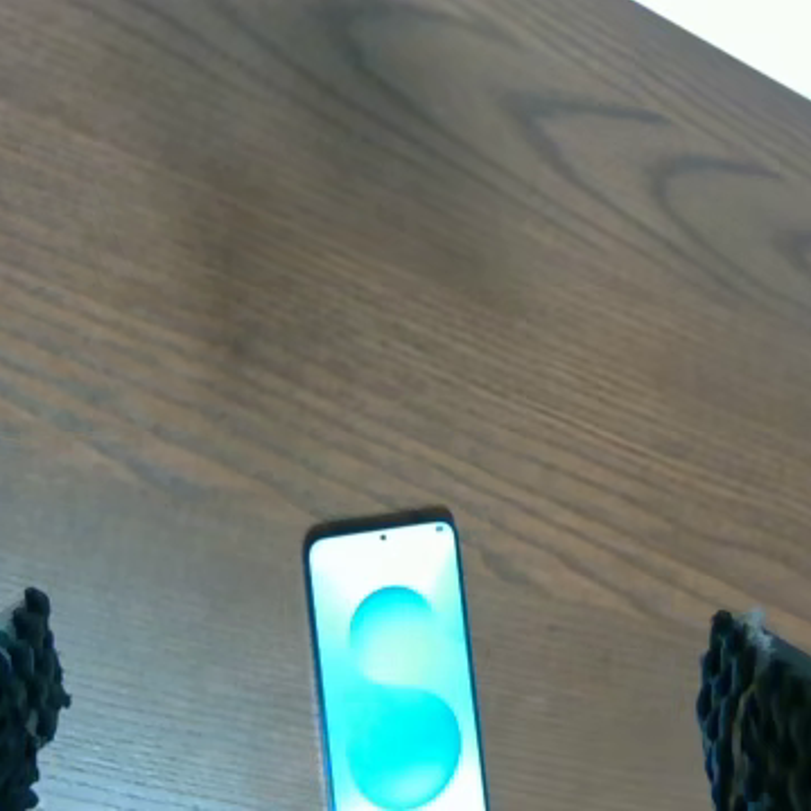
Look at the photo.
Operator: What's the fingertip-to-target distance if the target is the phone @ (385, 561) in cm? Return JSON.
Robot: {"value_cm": 24.9}
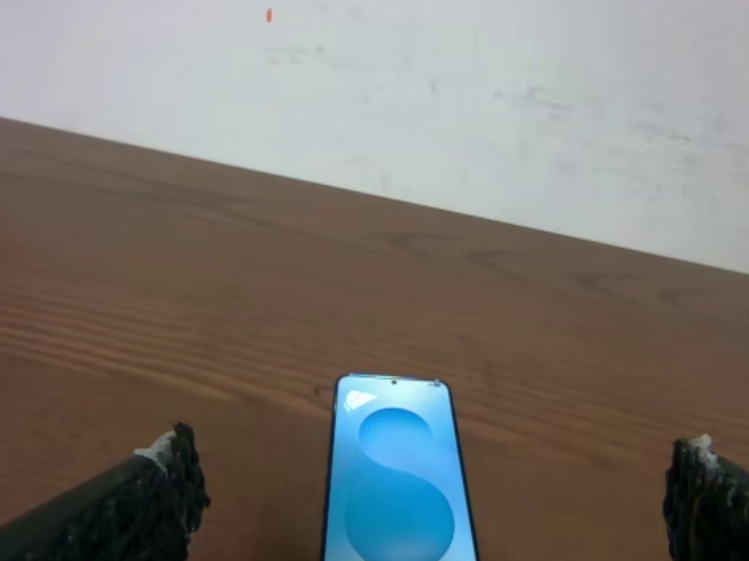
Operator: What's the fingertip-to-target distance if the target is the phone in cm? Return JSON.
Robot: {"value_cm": 18.9}
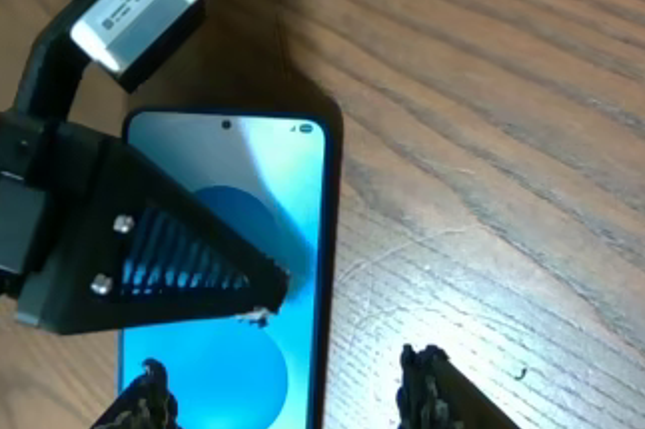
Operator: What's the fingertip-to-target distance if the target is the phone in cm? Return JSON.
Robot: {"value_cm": 15.1}
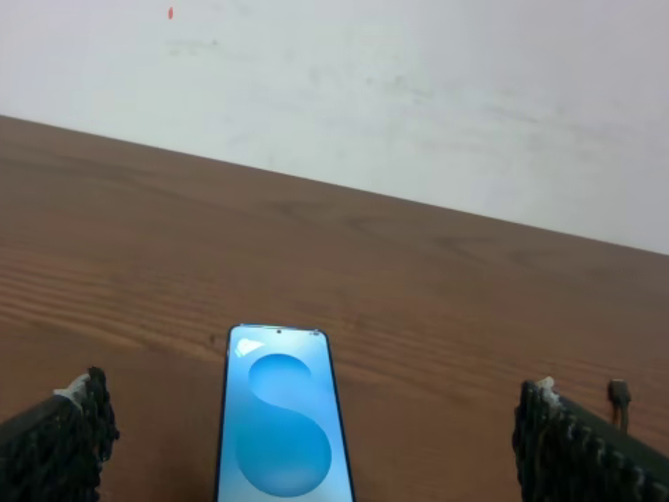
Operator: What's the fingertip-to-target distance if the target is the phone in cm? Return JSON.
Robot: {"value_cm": 18.9}
